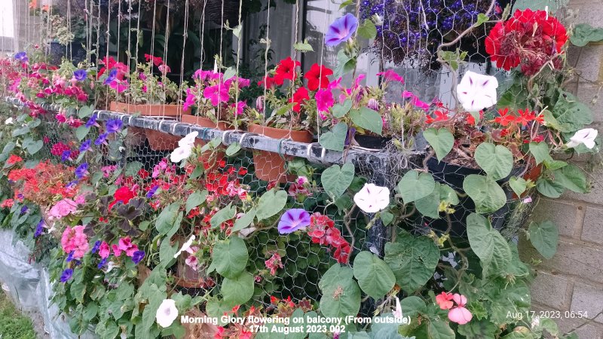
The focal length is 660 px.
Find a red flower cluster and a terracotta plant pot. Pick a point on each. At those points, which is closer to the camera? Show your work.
Red flower cluster: at (527, 41), depth ≈ 109.4 cm
Terracotta plant pot: at (275, 160), depth ≈ 130.1 cm
Compare the depths: 109.4 < 130.1
Answer: red flower cluster
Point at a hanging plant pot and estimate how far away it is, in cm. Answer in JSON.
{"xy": [465, 200], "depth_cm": 106.9}
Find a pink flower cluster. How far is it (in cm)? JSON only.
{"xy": [118, 248], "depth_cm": 159.6}
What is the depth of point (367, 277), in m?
1.04
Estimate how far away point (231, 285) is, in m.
1.22
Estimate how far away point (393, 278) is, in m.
1.05
